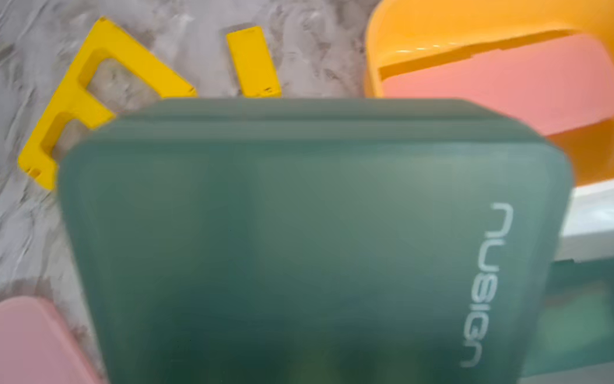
- Depth to the surface at (475, 58), please.
(A) 65.2 cm
(B) 32.7 cm
- (B)
- Which is nearest the camera out of the surface at (74, 92) and the surface at (434, 133)?
(A) the surface at (74, 92)
(B) the surface at (434, 133)
- (B)
- I'd like the distance from the camera to the surface at (581, 89).
(A) 70.2 cm
(B) 32.8 cm
- (B)
- How far from the camera would you say the surface at (12, 265) is?
(A) 55.3 cm
(B) 29.1 cm
- (B)
- From the viewpoint of this shot, is the surface at (143, 90) under 66 cm away?
(A) Yes
(B) No
- (A)
- What distance is there between the surface at (12, 265) and the surface at (143, 90)?
(A) 26.7 cm
(B) 15.4 cm
- (B)
- Please report the distance between the lens and the surface at (248, 25).
(A) 17.0 cm
(B) 34.4 cm
(C) 69.5 cm
(D) 140.6 cm
- (B)
